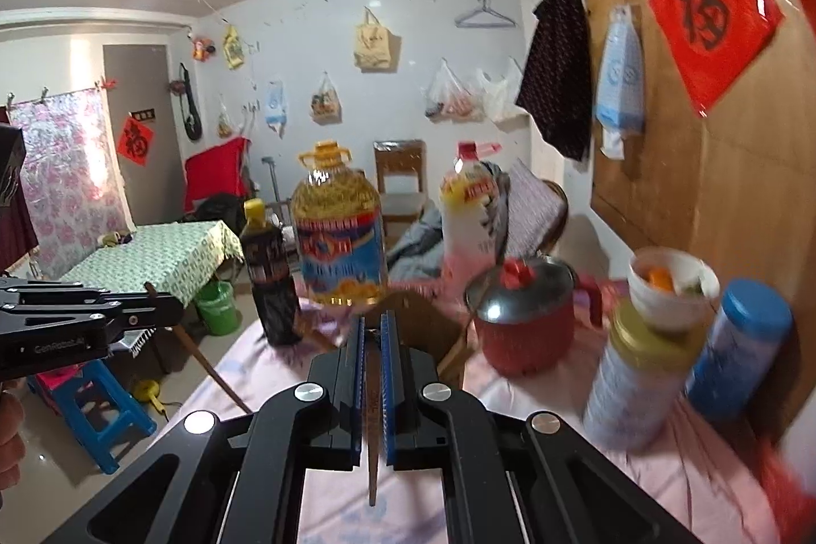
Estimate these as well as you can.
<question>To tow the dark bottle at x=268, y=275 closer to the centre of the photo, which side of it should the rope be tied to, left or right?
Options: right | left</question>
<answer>right</answer>
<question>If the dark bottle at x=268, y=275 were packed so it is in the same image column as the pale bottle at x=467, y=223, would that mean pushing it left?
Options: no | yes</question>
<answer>no</answer>
